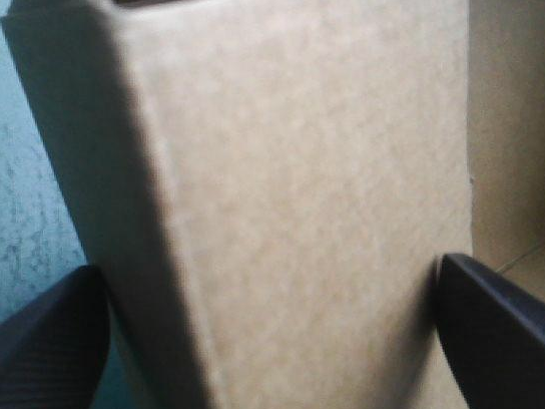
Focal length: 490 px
Prompt: How much distance lies between the surface at column 151, row 298 and the surface at column 44, row 250, point to point? Give it in m. Leave out the unit.
Response: 0.271

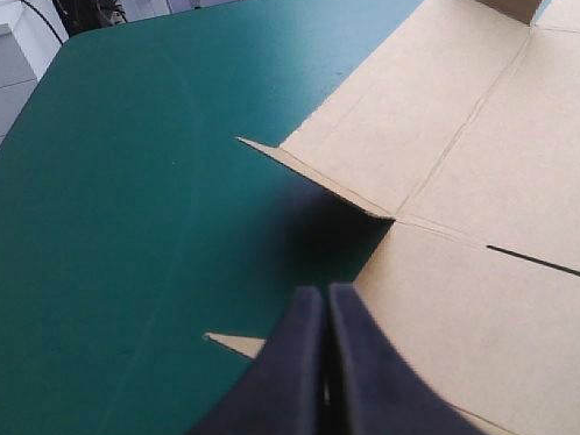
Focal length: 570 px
Prompt: How much distance lies between the surface at column 388, row 201 and the surface at column 97, row 8, point to point? Give it in m. Leave out the unit.
Response: 2.345

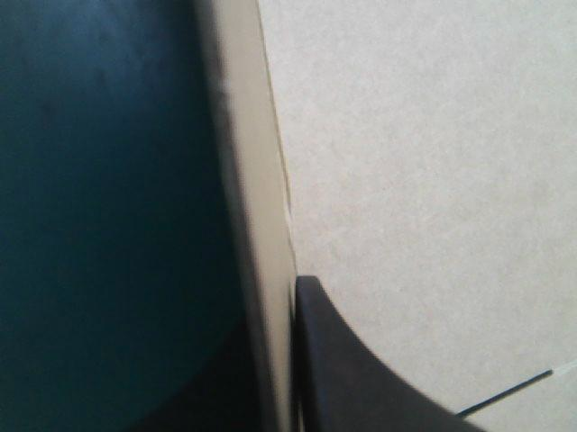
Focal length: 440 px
Prompt: How much distance lies between the surface at column 463, row 383 and the surface at column 489, row 131, point to point? Give it in m. Leave out the unit.
Response: 0.117

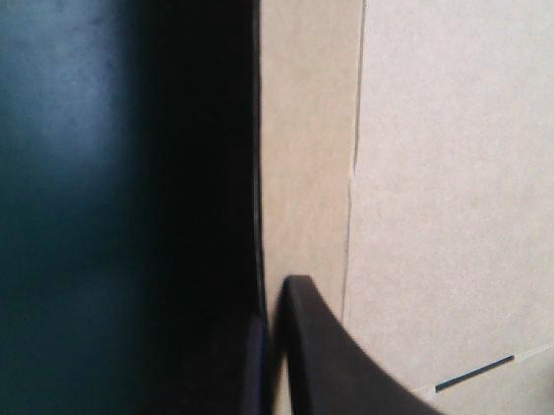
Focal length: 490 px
Prompt: How much distance lies between the surface at column 349, row 394 and the surface at column 155, row 221, point to point? Give it in m. Leave out the unit.
Response: 0.093

